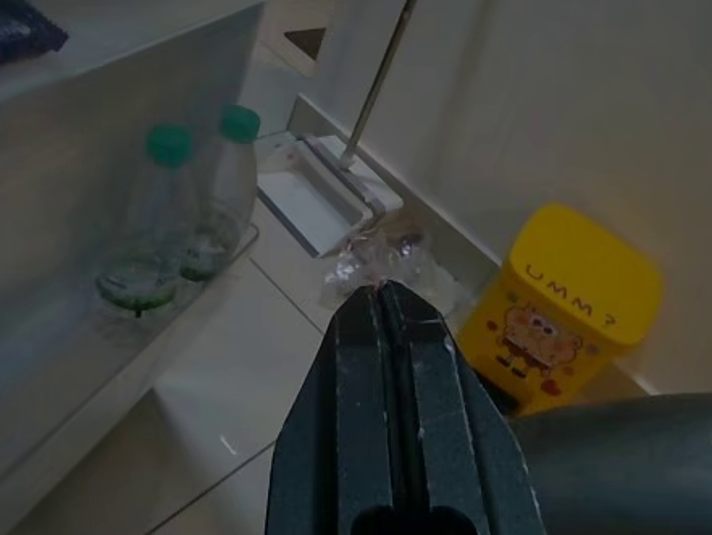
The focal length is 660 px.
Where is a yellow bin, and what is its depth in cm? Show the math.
Location: (559, 314)
Edges: (491, 280), (620, 359)
Size in pixels = sqrt((620 - 491)^2 + (359 - 280)^2) = 151 px
Actual size ≈ 19.1 cm
Depth = focal length * actual size / size in pixels = 660 * 19.1 / 151 = 83.5 cm
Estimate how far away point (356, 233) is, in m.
1.007
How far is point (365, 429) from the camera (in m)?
0.071
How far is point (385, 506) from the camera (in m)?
0.065
